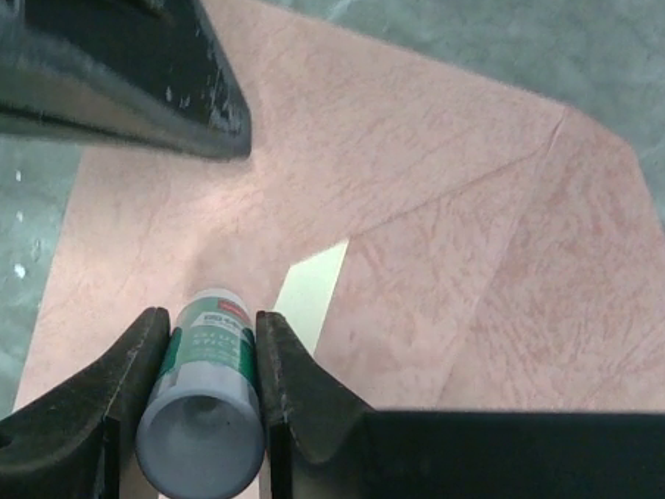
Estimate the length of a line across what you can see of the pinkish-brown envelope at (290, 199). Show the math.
True size ~ 14.7 cm
Opposite edges: (73, 194), (652, 208)
Size in the image = sqrt((652 - 73)**2 + (208 - 194)**2) = 579 px
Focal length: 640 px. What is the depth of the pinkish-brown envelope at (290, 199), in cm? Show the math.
Depth = focal length * true size / size in the image = 640 * 14.7 / 579 = 16.2 cm
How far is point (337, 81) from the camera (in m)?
0.155
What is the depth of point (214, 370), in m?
0.109
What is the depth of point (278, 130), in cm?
15.8
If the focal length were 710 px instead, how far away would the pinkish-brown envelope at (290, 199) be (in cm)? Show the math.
Depth = focal length * true size / size in the image = 710 * 14.7 / 579 = 18.0 cm
